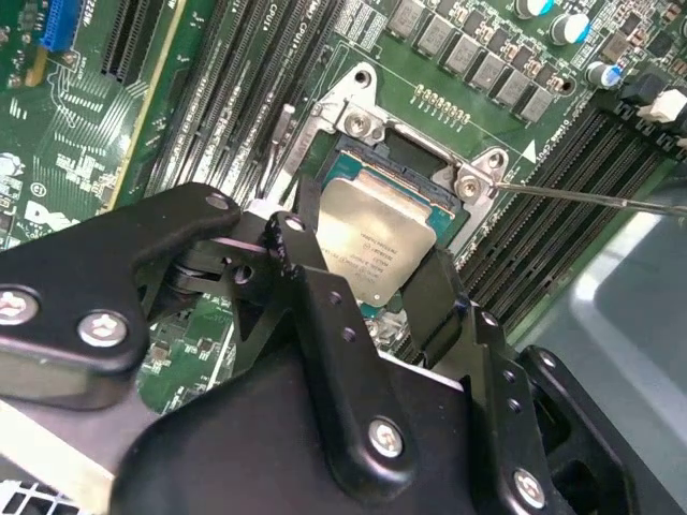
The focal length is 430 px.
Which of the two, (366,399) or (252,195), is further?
(252,195)

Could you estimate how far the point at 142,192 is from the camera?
148mm

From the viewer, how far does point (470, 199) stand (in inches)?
6.10

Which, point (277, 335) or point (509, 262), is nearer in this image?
point (277, 335)

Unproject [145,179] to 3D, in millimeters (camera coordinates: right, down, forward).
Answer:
(-67, -26, 145)

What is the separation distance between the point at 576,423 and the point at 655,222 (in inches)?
4.27

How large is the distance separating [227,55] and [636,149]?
14.6cm

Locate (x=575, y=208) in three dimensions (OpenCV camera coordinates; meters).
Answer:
(0.090, -0.018, 0.163)

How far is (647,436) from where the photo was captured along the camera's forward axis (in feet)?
0.432

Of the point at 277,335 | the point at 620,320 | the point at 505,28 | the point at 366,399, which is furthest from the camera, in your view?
the point at 620,320

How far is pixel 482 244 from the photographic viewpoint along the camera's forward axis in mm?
169

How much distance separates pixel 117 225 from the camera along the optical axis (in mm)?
80

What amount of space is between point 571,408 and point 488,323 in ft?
0.094

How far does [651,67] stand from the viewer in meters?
0.137

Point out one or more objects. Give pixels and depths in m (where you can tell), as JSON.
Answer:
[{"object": "thin metal lever", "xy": [585, 197]}, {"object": "cpu", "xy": [376, 250], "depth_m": 0.146}]

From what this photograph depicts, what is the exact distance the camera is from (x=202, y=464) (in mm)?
53

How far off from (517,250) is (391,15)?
9.9 centimetres

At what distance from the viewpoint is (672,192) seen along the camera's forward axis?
0.160 m
